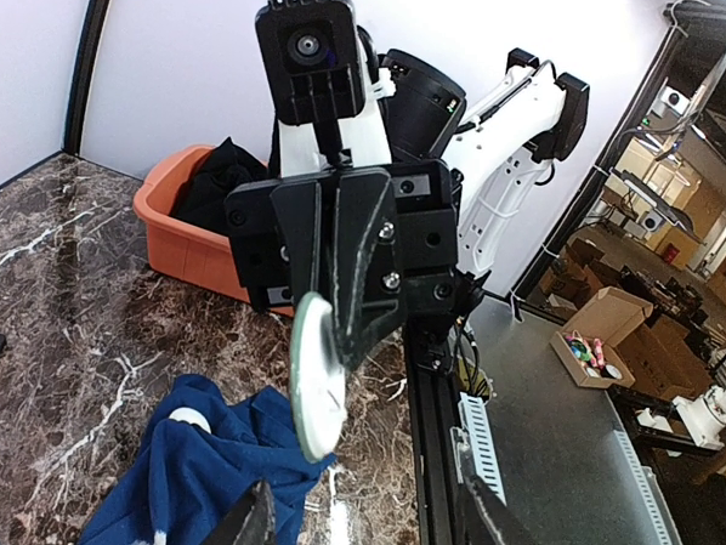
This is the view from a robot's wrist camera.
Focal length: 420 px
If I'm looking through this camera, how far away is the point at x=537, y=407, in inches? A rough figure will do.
25 inches
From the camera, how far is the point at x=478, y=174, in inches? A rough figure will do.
13 inches
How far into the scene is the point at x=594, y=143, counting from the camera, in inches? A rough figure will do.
28 inches
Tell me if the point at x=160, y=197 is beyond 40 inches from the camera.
nope
